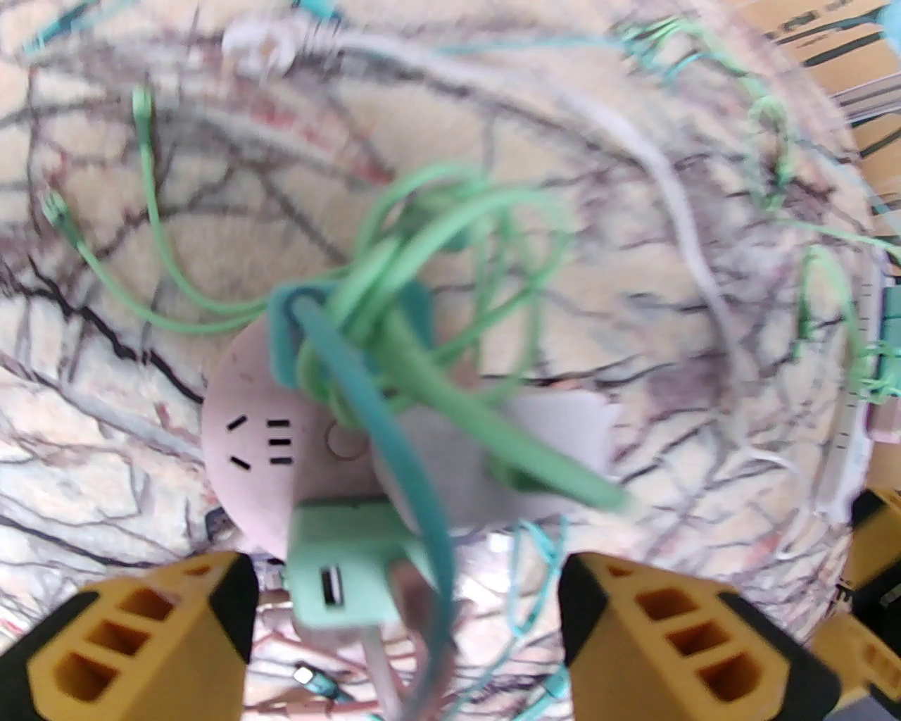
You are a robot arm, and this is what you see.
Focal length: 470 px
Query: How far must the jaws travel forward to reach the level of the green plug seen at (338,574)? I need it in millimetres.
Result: About 10 mm.
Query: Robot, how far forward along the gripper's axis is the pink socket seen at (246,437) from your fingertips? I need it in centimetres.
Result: About 5.8 cm.
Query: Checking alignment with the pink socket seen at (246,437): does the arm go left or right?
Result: Left.
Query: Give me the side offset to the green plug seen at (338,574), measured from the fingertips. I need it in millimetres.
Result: 13 mm left.
